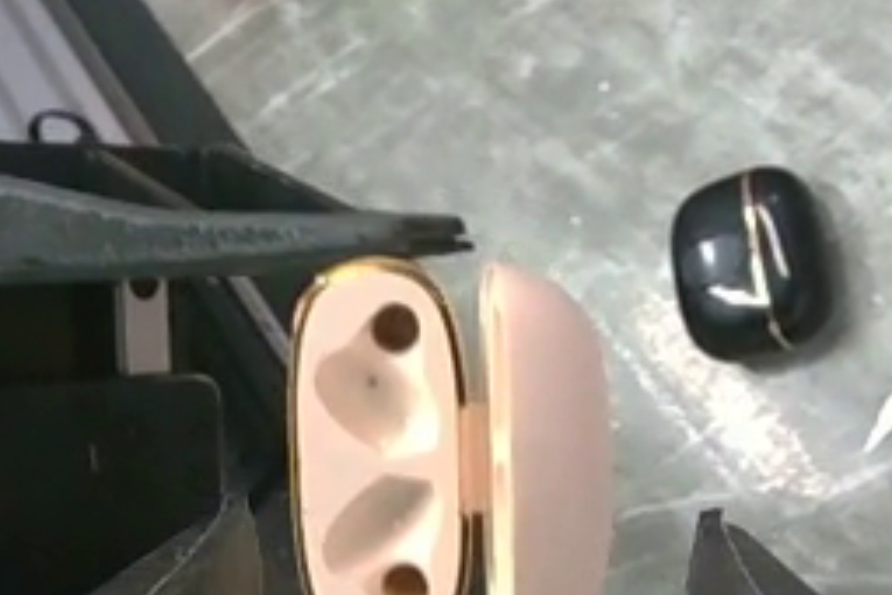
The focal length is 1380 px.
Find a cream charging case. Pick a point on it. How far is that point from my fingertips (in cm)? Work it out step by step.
Where the fingertips would meet: pixel (469, 552), depth ≈ 14.9 cm
Cream charging case: pixel (428, 474), depth ≈ 18.0 cm
Forward = object depth − fingertip depth = 18.0 − 14.9 = 3.1 cm
Right of the fingertips ≈ -0.6 cm
Down from the fingertips ≈ -0.6 cm
Straight-line distance = √(forward² + right² + down²) = √(3.1² + (-0.6)² + (-0.6)²) = 3.2 cm
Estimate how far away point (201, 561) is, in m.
0.128
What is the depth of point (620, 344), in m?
0.427
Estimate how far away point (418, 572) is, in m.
0.182
